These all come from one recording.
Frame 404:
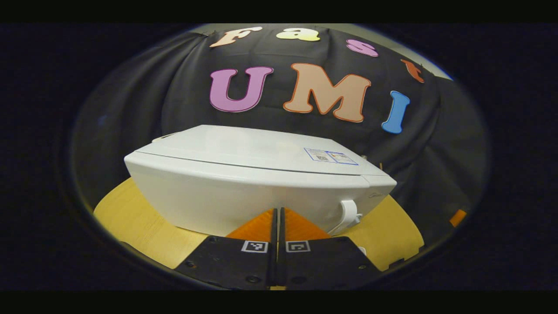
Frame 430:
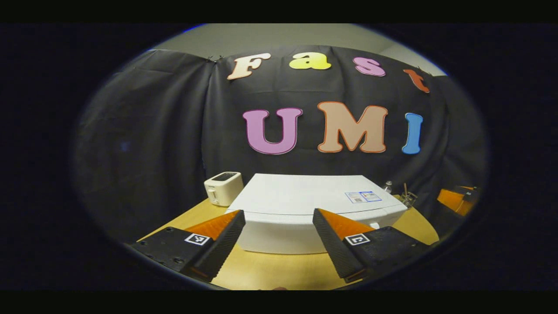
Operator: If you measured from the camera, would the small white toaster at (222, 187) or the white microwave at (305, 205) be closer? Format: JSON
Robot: {"result": "white microwave"}
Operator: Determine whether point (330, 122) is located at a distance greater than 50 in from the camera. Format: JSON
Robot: {"result": false}
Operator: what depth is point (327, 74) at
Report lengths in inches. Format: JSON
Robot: {"result_in": 21.6}
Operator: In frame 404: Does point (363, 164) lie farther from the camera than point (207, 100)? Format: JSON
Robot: {"result": false}
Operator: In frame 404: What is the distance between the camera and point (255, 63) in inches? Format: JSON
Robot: {"result_in": 17.7}
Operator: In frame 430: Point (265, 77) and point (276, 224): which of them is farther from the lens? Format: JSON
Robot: {"result": "point (265, 77)"}
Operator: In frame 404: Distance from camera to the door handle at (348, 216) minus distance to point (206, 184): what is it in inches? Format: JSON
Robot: {"result_in": 0.9}
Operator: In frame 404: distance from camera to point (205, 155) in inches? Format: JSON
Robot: {"result_in": 5.9}
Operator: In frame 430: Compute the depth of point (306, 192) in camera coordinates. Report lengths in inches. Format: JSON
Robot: {"result_in": 12.9}
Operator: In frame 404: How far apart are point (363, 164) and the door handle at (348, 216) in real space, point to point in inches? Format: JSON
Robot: {"result_in": 4.4}
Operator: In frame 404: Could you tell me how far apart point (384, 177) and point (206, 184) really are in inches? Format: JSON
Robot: {"result_in": 9.5}
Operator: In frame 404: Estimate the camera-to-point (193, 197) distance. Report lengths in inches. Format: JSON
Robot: {"result_in": 5.2}
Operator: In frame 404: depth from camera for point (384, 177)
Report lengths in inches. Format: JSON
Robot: {"result_in": 6.7}
